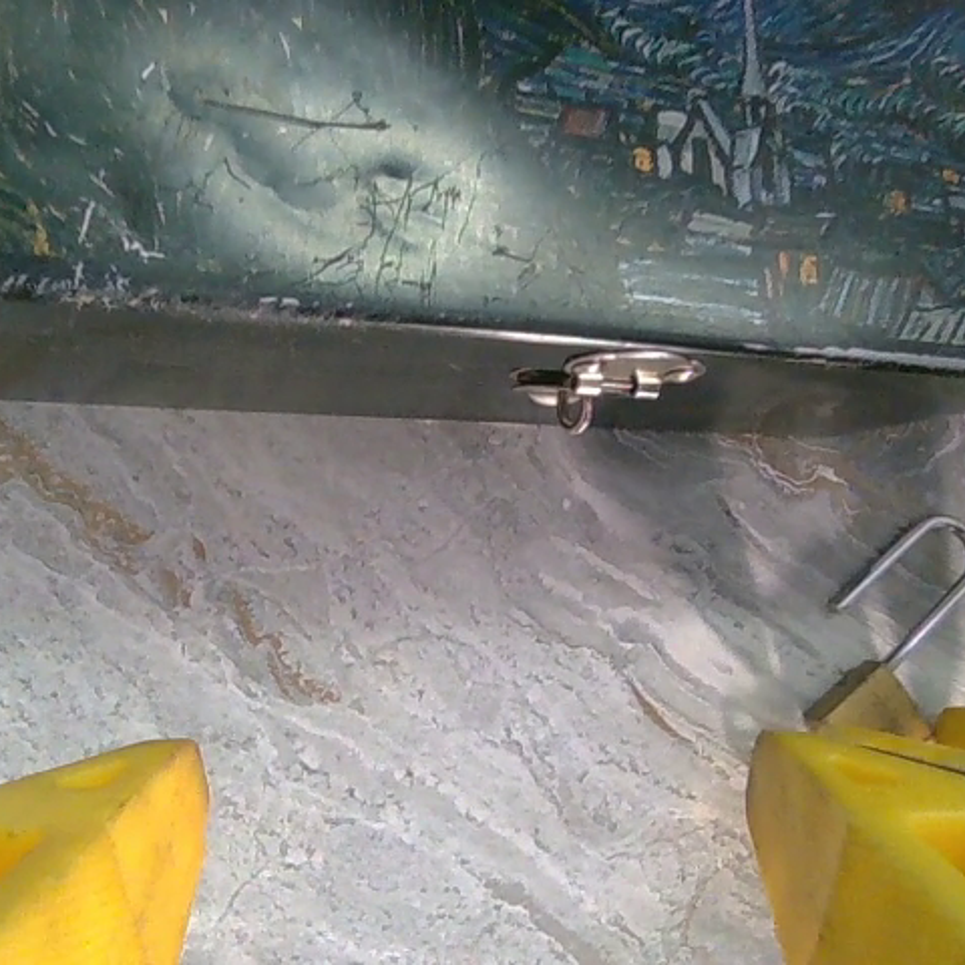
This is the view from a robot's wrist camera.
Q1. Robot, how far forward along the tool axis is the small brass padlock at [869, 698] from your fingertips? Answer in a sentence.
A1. Along the gripper's pointing direction, the small brass padlock at [869, 698] lies ahead of the fingertips by 10.5 centimetres.

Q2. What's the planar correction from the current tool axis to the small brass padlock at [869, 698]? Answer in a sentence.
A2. The alignment correction needed for the small brass padlock at [869, 698] in the end effector's frame is 11.2 centimetres right and 7.8 centimetres down.

